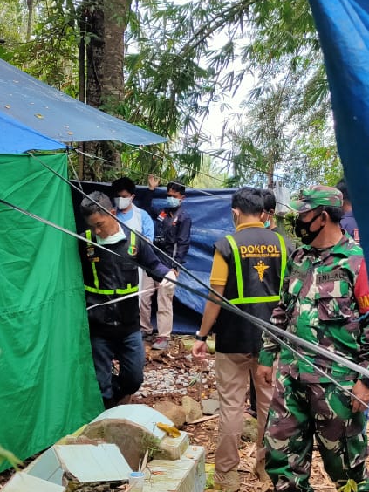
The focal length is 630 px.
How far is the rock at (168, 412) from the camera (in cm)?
544.5
